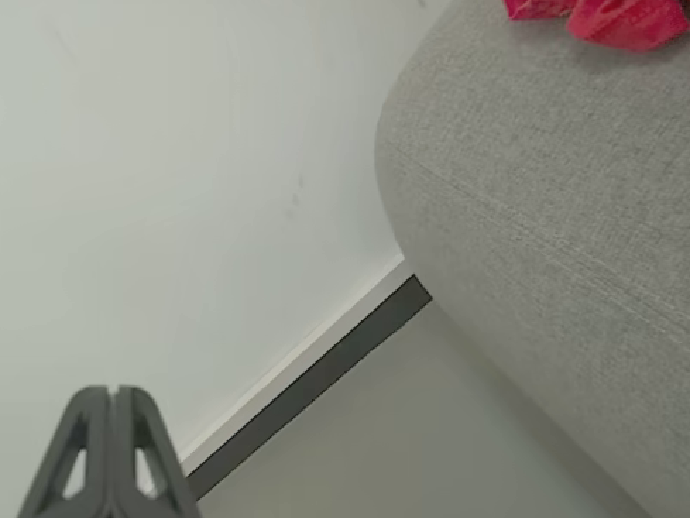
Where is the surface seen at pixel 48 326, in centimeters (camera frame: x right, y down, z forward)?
(-30.3, 6.5, 67.2)

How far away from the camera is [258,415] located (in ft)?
2.637

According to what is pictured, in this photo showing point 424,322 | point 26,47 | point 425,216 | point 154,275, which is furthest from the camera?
point 424,322

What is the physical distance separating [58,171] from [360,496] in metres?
0.439

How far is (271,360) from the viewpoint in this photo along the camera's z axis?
0.789 meters

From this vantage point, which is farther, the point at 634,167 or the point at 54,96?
the point at 54,96

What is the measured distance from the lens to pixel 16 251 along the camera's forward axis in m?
0.630

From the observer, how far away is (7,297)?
0.643m

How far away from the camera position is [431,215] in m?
0.401

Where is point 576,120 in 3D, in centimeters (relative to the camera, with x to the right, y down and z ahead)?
(8.5, -5.2, 31.7)

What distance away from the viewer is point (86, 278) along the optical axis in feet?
2.193

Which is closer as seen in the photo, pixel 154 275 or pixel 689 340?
pixel 689 340

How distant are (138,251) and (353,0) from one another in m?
0.294

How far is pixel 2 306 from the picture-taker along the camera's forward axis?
0.646m

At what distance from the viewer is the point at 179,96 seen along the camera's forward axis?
0.636 metres

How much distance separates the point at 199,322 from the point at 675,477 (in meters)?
0.533

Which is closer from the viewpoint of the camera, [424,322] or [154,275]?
[154,275]

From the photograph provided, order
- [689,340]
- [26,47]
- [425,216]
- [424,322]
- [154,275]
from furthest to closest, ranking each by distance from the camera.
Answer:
[424,322]
[154,275]
[26,47]
[425,216]
[689,340]

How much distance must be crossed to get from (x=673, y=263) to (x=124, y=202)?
0.504 m

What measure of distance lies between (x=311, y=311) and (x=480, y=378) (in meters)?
0.183

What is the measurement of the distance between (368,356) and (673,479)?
0.562 m

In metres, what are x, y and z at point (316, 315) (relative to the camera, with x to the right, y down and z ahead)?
(-0.031, 0.061, 0.784)

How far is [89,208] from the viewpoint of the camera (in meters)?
0.643
